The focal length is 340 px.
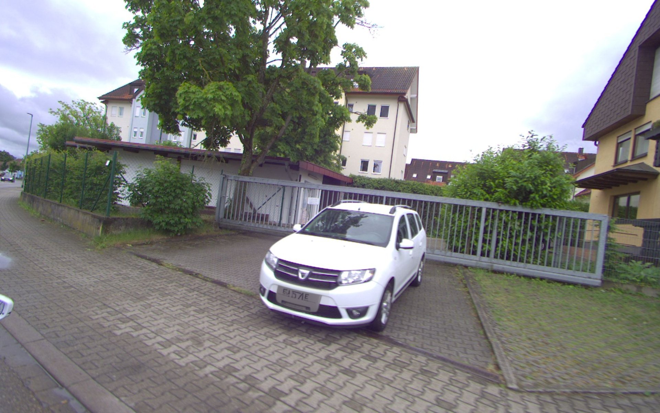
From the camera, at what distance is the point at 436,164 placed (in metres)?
61.6

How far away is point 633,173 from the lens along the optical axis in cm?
1273

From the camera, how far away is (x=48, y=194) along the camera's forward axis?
13808 millimetres

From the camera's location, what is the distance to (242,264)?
7.37 meters

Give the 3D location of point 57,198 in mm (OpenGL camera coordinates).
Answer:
(-9251, 574, -11459)

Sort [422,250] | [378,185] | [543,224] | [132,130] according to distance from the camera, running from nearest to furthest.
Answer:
[422,250] < [543,224] < [378,185] < [132,130]

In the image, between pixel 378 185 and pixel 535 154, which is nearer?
pixel 535 154

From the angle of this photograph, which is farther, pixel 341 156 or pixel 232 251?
pixel 341 156

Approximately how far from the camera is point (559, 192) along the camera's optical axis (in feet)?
26.6

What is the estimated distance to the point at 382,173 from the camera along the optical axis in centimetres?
3465

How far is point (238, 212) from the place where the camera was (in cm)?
1169

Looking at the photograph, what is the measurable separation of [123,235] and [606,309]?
10524mm

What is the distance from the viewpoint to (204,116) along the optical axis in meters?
7.40

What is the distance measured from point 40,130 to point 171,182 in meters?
84.0

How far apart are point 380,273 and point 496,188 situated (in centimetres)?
620

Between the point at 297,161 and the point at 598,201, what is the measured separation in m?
15.2

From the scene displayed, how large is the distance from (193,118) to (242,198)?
12.3 feet

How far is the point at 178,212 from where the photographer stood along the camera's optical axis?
871cm

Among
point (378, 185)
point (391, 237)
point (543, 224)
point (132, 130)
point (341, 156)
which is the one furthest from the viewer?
point (132, 130)

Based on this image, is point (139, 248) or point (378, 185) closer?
point (139, 248)

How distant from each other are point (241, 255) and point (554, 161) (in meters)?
8.03

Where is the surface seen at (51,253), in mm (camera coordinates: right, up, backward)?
(-5675, -729, -6872)

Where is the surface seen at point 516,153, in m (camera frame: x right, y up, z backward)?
(5.05, 1.63, -9.26)
